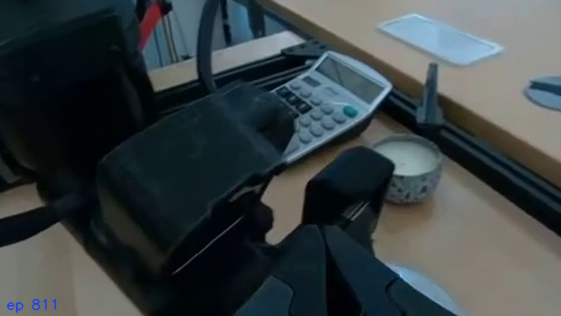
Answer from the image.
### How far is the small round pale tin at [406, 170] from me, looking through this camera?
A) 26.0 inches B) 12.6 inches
B

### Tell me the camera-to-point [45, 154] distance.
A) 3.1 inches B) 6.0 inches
B

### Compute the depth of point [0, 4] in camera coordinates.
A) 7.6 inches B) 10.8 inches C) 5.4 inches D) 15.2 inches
C

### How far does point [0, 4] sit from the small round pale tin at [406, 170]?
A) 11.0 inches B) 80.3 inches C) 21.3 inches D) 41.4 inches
A

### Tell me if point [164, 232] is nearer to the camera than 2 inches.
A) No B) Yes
A

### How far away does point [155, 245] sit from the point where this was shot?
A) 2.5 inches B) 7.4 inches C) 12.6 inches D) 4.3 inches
D

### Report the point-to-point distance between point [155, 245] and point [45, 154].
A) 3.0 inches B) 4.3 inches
A

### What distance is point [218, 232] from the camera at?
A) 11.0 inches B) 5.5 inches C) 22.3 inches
B

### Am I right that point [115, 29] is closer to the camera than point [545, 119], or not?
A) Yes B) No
A

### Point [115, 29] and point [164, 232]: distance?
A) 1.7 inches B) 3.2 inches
B

